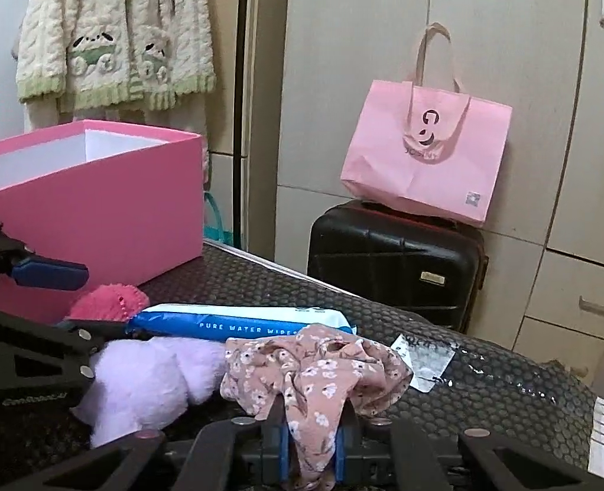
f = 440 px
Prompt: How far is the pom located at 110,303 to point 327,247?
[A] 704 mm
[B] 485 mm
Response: A

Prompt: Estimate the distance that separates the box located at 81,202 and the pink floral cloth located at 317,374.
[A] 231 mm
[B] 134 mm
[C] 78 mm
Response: A

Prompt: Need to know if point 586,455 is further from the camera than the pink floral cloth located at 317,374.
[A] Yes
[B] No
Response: A

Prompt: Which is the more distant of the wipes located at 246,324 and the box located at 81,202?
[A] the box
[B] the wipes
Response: A

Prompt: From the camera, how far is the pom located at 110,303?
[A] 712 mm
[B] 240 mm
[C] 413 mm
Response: B

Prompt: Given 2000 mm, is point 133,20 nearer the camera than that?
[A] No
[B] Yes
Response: B

